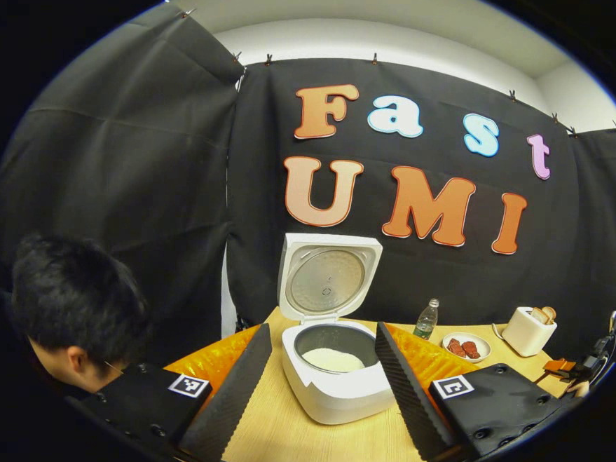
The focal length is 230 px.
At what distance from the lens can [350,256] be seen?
50.6 cm

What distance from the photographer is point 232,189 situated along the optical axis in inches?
40.36

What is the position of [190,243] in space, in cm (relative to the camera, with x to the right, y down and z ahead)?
(-46.0, 5.3, 78.8)

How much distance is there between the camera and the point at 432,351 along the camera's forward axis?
91 millimetres

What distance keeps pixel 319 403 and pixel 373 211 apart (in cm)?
76.7

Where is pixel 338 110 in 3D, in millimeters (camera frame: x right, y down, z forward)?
(125, -615, 866)

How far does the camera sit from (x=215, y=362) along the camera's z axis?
9.0cm

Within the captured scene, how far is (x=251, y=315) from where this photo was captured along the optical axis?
3.637 feet

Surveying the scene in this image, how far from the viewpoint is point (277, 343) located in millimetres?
631

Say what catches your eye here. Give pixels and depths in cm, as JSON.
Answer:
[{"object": "white rice cooker", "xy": [336, 396], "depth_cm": 23.3}]

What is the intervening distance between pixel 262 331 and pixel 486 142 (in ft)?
3.65

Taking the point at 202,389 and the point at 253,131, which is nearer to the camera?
the point at 202,389

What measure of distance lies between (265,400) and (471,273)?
3.011 feet

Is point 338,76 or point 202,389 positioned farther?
point 338,76

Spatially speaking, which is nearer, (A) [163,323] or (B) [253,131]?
(A) [163,323]

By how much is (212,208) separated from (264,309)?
64.5 centimetres

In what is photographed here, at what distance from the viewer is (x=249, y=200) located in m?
1.04

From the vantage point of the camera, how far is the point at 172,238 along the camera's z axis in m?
0.69
